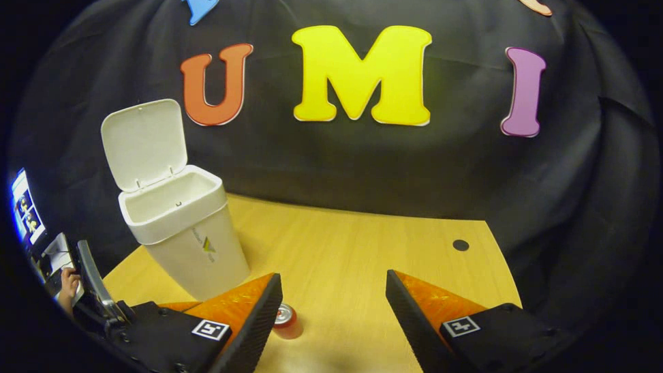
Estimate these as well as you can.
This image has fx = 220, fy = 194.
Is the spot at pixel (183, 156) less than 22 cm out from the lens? No.
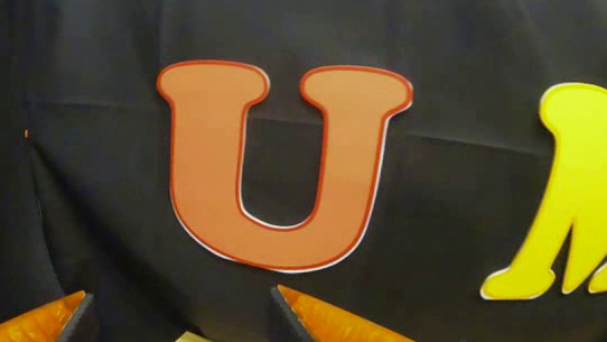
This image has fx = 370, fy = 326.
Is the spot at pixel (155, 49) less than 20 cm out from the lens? No.
